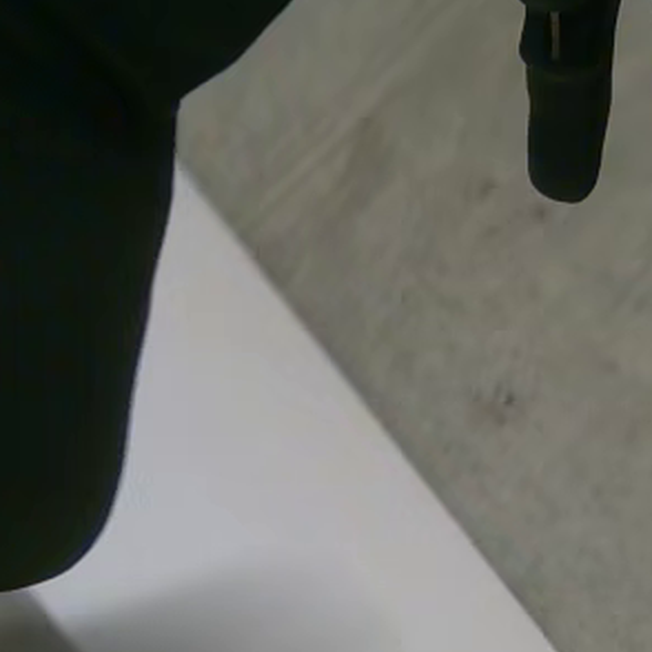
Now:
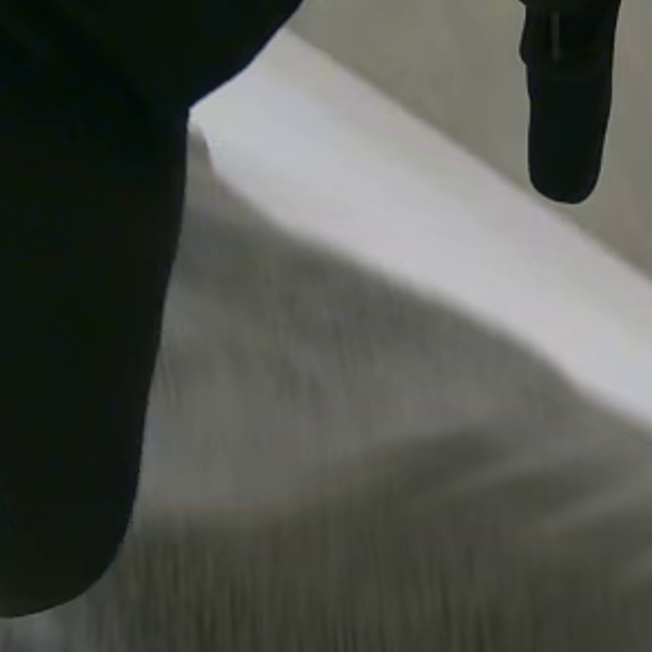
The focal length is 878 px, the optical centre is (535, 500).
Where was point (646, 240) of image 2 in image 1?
[237, 235]
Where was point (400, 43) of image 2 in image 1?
out of view
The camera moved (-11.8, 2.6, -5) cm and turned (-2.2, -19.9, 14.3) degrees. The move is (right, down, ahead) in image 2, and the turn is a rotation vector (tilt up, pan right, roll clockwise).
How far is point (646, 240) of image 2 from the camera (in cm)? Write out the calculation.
Match in image 1: (237, 235)
Lens distortion: small
With the camera's turn undone = (237, 235) rotated by (2.2, 19.9, -14.3) degrees = (492, 257)
Shift in x = 492 - 646 = -154 px
Pixels from centre = 492 - 535 = -43 px
Depth = (focal length * move right - pixels from centre * move ahead) / shift = (878 * (-11.8) - (-43) * (-5)) / (-154) = (-10360.4 - 215) / (-154) = -10575.4 / (-154) = 68.7 cm
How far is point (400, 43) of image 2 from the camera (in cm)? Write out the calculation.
Match in image 1: out of view, so can't triangulate
Depth by eye ~ 74.4 cm
